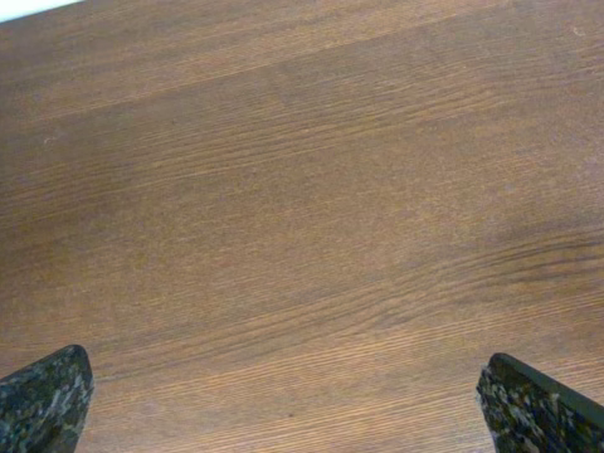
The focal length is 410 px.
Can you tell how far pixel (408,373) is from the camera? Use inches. 12.8 in
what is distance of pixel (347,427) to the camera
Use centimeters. 31.9 cm
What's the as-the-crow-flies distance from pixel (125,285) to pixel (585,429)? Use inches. 14.3 in
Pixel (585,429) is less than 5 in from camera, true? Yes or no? yes
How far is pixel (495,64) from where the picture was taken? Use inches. 15.5 in
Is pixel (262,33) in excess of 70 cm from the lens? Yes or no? no
